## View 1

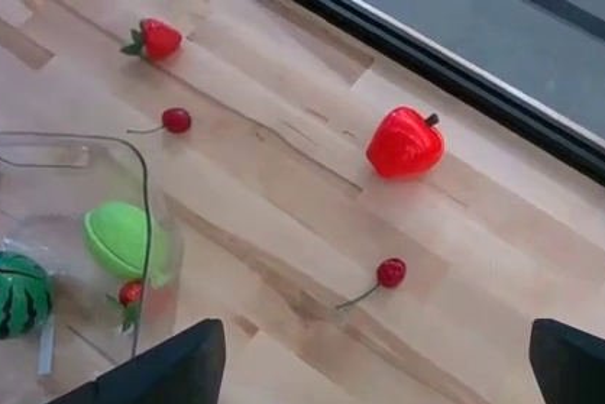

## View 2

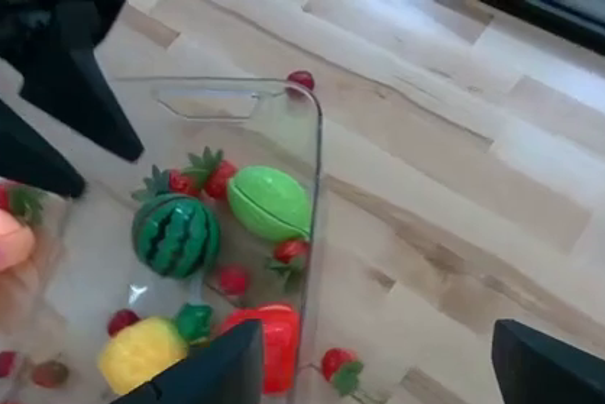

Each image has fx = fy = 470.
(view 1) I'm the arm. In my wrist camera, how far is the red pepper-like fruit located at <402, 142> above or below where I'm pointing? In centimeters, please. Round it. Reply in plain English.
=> Target offset 1 centimetre up.
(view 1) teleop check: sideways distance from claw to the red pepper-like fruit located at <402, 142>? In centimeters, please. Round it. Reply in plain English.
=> 3 centimetres right, more or less.
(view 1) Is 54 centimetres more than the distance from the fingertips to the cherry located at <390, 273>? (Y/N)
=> Y
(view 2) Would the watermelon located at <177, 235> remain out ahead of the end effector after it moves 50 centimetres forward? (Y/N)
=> N
